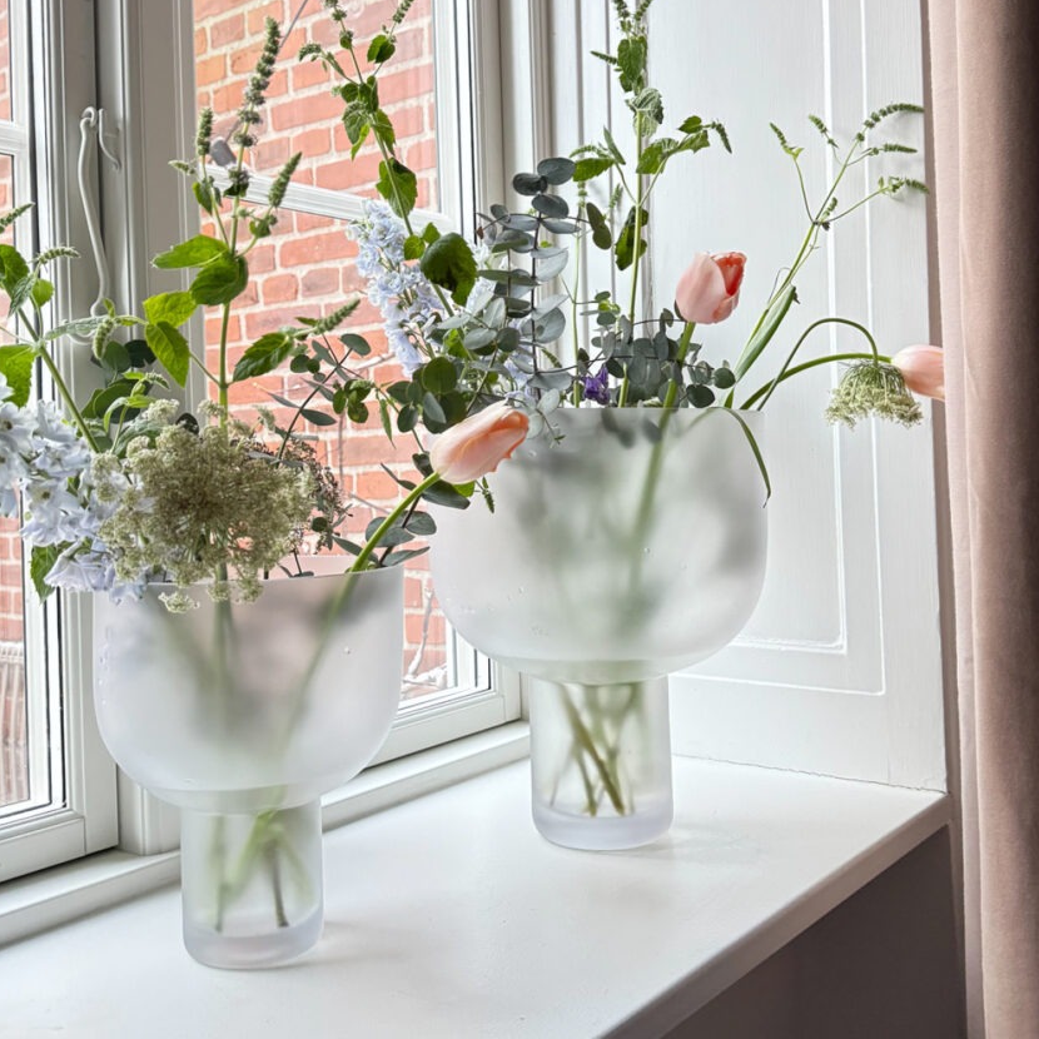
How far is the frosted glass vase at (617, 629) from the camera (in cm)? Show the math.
Edge pixels: (598, 407), (598, 852)
Actual size: about 36.4 cm
Size in the image = 852 - 407 = 445 px
Focal length: about 1170 px
Depth = focal length * actual size / size in the image = 1170 * 36.4 / 445 = 95.7 cm
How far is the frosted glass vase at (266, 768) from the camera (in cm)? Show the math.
Edge pixels: (271, 579), (271, 967)
Actual size: about 24.6 cm
Size in the image = 967 - 579 = 388 px
Depth = focal length * actual size / size in the image = 1170 * 24.6 / 388 = 74.2 cm
